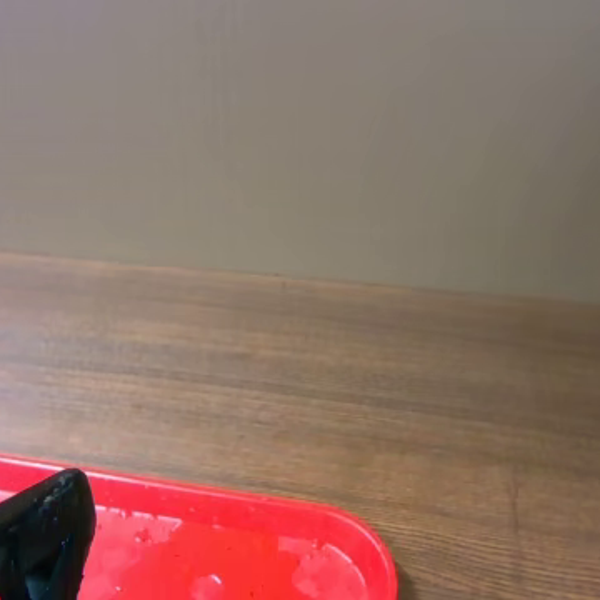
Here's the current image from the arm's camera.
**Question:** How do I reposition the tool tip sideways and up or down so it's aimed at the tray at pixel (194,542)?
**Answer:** Left: 3.5 inches, down: 6.9 inches.

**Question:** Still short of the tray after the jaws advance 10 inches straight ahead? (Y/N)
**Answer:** N.

